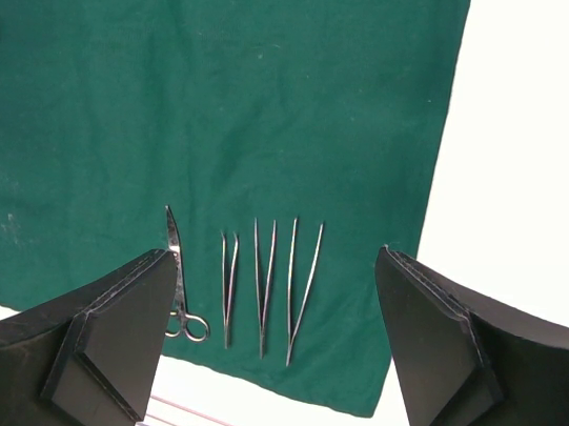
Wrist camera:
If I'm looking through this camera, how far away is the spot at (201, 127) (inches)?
That's 12.3 in.
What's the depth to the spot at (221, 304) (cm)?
Approximately 36.6 cm.
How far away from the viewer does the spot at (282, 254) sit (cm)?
I'd estimate 33.0 cm.
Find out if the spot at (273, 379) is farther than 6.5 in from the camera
Yes
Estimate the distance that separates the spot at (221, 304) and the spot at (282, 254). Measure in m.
The distance is about 0.081 m.
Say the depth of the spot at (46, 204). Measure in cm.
I'd estimate 38.7 cm.
